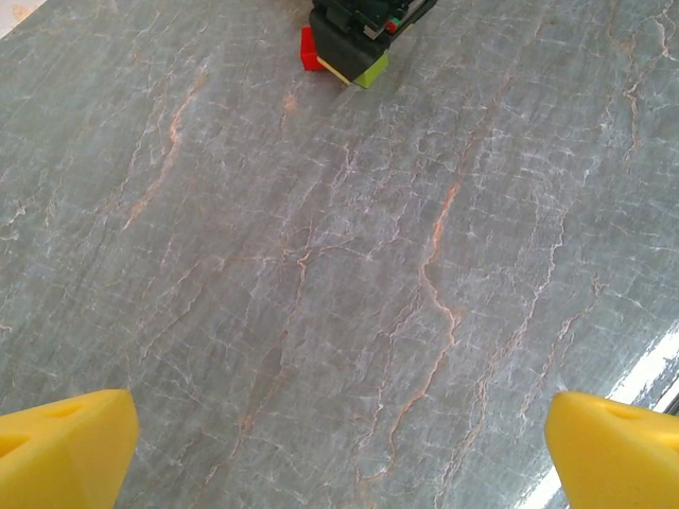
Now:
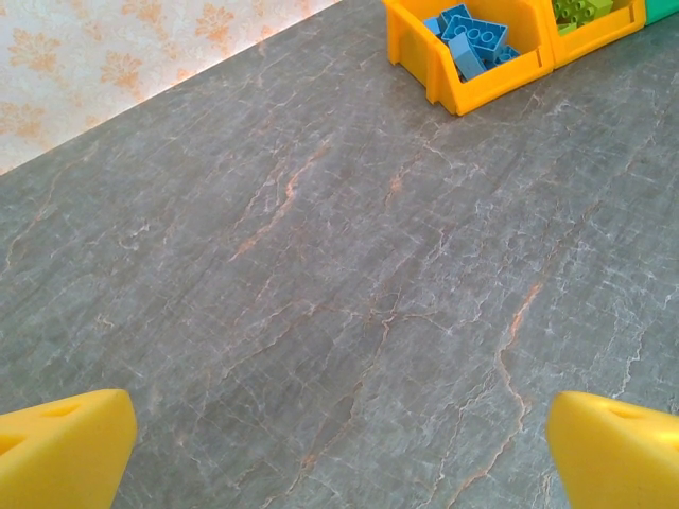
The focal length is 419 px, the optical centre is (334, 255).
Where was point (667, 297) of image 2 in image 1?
[586, 172]
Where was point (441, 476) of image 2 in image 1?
[380, 406]
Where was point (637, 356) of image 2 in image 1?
[560, 242]
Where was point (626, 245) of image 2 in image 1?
[541, 123]
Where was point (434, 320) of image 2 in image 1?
[351, 248]
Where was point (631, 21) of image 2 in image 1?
out of view
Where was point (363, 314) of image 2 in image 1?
[276, 257]
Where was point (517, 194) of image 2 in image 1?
[422, 88]
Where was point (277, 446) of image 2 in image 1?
[212, 415]
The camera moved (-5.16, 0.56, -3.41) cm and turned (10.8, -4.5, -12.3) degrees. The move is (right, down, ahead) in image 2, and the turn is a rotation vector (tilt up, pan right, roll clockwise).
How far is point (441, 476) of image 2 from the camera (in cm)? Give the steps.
Match in image 1: (380, 406)
Lens distortion: small
With the camera's turn undone = (380, 406) rotated by (-10.8, 4.5, 12.3) degrees = (374, 515)
Disparity in x = 374 - 441 = -67 px
Pixels from centre = 374 - 334 = 40 px
Depth = (focal length * move right - pixels from centre * move ahead) / disparity = (419 * (-5.16) - 40 * (-3.41)) / (-67) = (-2162.04 - (-136.4)) / (-67) = -2025.64 / (-67) = 30.2 cm
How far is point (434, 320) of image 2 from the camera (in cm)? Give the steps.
Match in image 1: (351, 248)
Lens distortion: small
With the camera's turn undone = (351, 248) rotated by (-10.8, 4.5, 12.3) degrees = (377, 335)
Disparity in x = 377 - 434 = -57 px
Pixels from centre = 377 - 334 = 43 px
Depth = (focal length * move right - pixels from centre * move ahead) / disparity = (419 * (-5.16) - 43 * (-3.41)) / (-57) = (-2162.04 - (-146.63)) / (-57) = -2015.41 / (-57) = 35.4 cm
